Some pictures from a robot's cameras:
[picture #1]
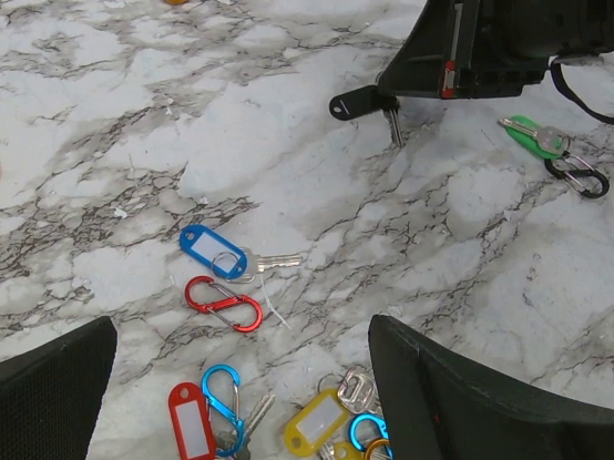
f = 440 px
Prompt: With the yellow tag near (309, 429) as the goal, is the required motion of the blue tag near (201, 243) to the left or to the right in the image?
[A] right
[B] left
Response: A

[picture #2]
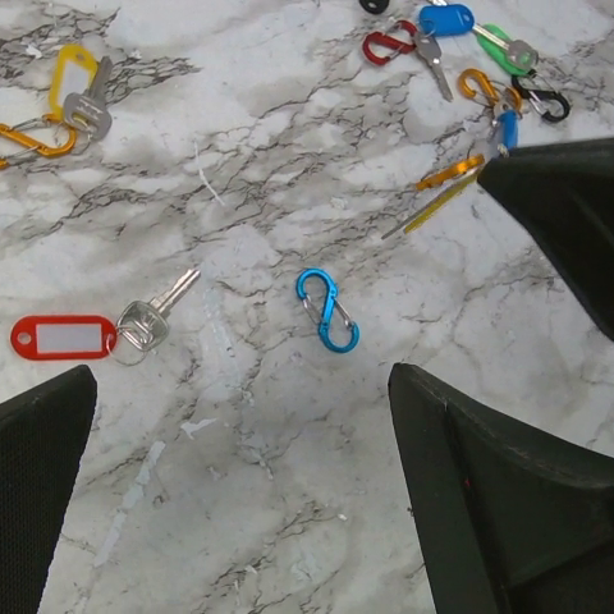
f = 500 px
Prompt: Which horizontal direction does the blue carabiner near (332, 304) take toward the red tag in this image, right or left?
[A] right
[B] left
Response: B

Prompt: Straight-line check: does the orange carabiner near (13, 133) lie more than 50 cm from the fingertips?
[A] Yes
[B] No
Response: B

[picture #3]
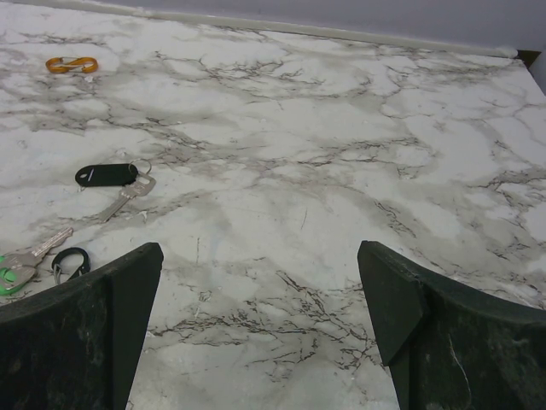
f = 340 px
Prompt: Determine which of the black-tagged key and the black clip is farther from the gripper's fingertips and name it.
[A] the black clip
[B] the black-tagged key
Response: B

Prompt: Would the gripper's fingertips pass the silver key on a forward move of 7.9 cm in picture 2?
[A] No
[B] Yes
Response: A

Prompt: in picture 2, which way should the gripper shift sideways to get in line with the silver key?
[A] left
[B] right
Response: A

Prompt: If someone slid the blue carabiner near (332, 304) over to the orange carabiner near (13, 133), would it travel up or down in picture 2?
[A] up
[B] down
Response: A

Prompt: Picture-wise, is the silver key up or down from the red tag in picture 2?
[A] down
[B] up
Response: B

